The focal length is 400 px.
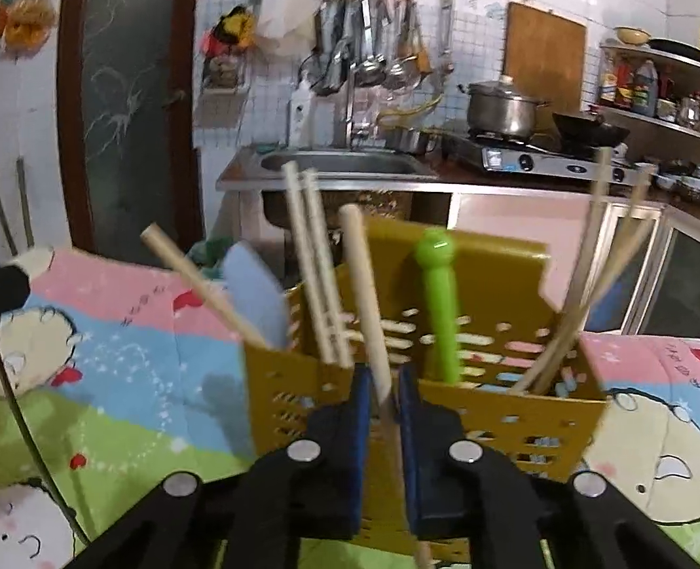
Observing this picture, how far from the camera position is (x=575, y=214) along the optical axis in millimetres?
1182

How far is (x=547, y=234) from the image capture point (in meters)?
1.203

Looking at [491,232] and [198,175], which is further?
[198,175]

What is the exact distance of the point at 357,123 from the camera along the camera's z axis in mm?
1408

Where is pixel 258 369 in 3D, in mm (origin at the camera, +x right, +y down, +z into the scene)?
(-38, 35, 163)

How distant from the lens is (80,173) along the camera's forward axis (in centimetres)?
137.2

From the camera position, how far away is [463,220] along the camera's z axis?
1112 millimetres

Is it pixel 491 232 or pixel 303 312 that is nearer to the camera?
pixel 303 312

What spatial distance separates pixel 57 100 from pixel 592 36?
2377 millimetres

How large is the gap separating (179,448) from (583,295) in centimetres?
27.2

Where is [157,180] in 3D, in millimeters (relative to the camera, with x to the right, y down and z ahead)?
(-780, -407, 1455)

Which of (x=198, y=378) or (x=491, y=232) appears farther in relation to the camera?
(x=491, y=232)

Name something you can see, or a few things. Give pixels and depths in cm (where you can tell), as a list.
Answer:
- green-handled utensil [439, 296]: 19.0 cm
- yellow perforated utensil holder [479, 421]: 14.3 cm
- grey-blue spatula [256, 296]: 17.1 cm
- spoon [33, 446]

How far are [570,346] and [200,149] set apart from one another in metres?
1.514

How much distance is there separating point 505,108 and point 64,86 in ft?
5.527

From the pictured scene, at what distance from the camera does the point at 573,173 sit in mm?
1123

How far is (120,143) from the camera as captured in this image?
1361 millimetres

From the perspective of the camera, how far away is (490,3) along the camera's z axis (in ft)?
4.170
